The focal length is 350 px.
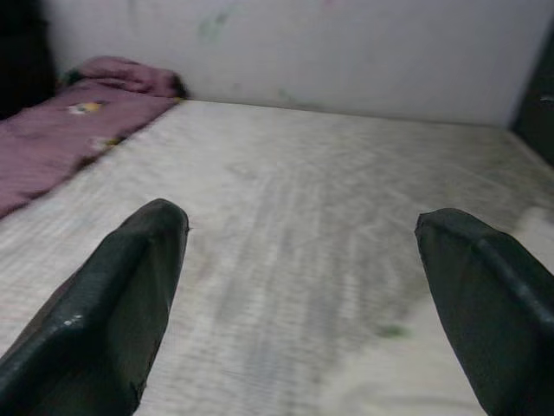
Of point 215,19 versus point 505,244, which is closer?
point 505,244

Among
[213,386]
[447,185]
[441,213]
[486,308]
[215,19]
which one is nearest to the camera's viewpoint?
[486,308]

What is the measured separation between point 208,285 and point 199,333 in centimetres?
9.3

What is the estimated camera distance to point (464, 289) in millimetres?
80

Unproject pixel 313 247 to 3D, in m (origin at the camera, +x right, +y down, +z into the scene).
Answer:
(0.071, 0.079, 0.676)

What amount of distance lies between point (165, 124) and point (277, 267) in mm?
761

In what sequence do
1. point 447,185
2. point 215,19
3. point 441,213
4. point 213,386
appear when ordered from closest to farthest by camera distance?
1. point 441,213
2. point 213,386
3. point 447,185
4. point 215,19

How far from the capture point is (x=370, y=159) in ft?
3.259

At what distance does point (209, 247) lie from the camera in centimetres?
66.7

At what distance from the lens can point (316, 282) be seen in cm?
60.0

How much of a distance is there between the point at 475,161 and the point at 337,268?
63.0 centimetres

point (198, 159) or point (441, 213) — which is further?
point (198, 159)

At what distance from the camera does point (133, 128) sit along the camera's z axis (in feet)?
3.626

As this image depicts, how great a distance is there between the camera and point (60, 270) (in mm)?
613

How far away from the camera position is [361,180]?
0.890 meters

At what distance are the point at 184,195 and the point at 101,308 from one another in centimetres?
78.2

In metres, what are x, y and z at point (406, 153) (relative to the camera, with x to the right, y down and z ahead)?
(0.377, -0.150, 1.026)

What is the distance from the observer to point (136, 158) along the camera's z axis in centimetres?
96.8

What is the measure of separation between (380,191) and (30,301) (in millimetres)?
726

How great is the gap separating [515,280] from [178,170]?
90.6 cm

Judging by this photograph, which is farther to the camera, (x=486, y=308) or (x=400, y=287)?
(x=400, y=287)

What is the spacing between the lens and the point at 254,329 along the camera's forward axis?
51.8 centimetres

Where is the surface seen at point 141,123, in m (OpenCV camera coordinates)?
(-0.434, -0.264, 1.139)
